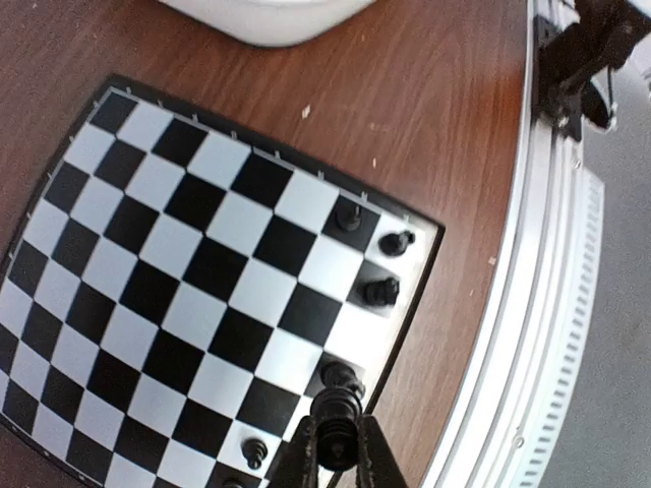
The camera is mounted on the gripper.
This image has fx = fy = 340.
> Compute the norm of the vector from point (548, 454) to point (611, 154). (in millimetres)
342
> Can you tell if point (279, 420) is more than 110 mm away from the camera? (Y/N)
Y.
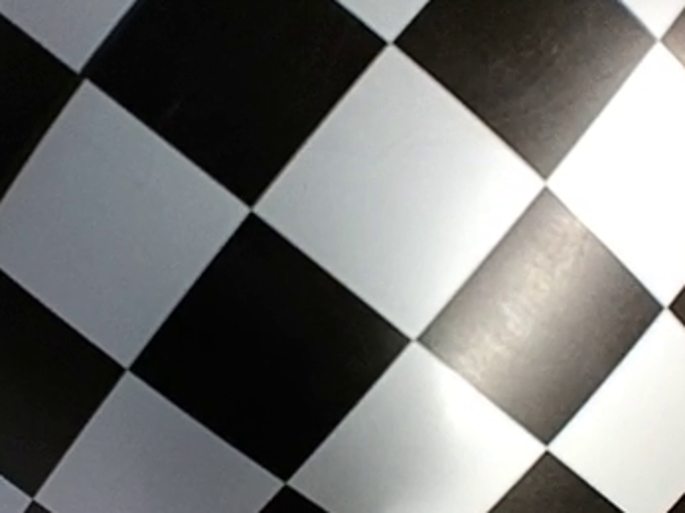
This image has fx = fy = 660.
> Compute the norm of the vector from point (668, 344) to point (605, 202). (in millimetres)
28
> Can you tell if point (605, 202) is more than 40 mm away from the camera? (Y/N)
Y.
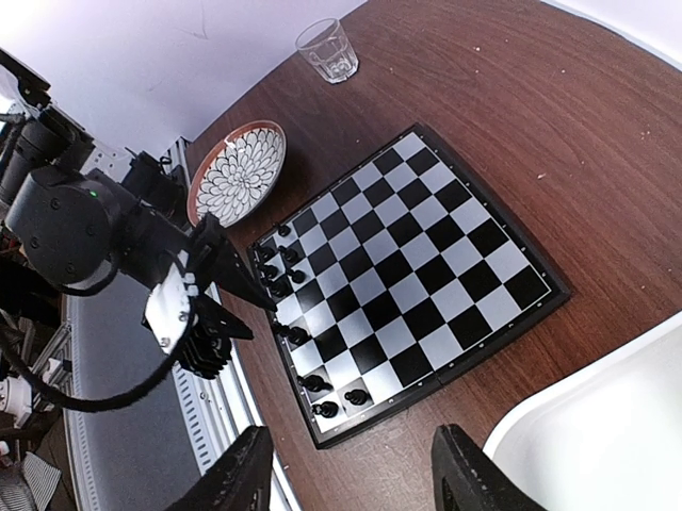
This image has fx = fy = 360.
> Compute the norm of the vector from point (359, 287) to point (155, 487). (in millimetres)
431
> Can you tell if point (502, 456) is more than 450 mm away from the camera? (Y/N)
N.
